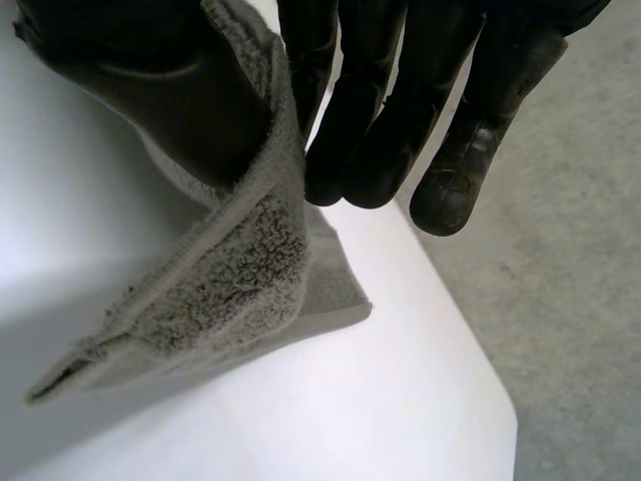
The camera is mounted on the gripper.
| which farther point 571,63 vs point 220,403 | point 571,63 |
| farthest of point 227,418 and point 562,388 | point 562,388 |
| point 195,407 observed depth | 239 millimeters |
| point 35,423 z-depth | 181 millimeters |
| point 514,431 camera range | 646 millimeters |
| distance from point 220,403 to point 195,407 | 19 millimeters |
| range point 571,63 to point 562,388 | 519 millimeters |
